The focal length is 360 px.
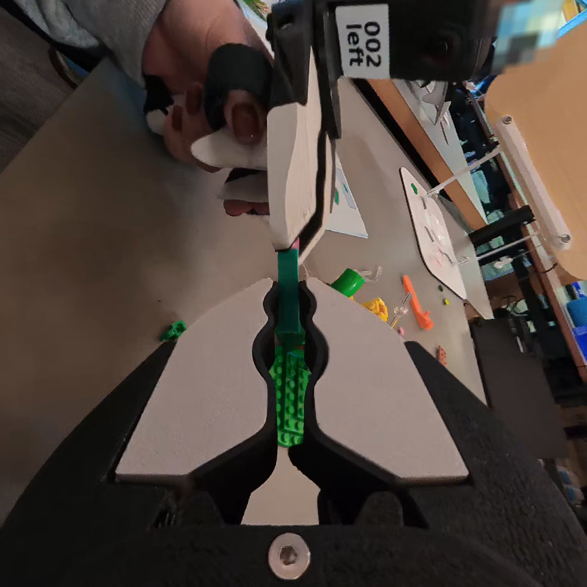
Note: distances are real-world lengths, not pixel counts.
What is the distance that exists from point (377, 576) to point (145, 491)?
3.9cm

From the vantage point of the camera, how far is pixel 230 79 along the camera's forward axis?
153 mm

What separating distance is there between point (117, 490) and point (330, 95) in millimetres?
196

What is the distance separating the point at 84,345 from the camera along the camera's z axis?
154mm

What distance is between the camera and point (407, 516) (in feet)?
0.194

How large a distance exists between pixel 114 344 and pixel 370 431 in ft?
0.441

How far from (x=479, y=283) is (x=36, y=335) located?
81.6 cm

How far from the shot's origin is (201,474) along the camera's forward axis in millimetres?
63

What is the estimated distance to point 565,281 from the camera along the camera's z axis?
263.8 cm

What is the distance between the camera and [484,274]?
3.000 meters

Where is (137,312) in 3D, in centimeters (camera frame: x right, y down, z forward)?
(-7.7, 1.0, 17.8)

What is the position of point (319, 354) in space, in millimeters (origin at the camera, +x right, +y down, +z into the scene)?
(7, 16, 94)

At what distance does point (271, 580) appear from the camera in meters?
0.046

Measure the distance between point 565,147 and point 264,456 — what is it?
2.114ft

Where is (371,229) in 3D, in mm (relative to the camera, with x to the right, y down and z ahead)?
(95, -77, 446)

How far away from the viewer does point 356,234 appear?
40.4 cm

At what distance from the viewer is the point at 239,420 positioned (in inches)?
2.87
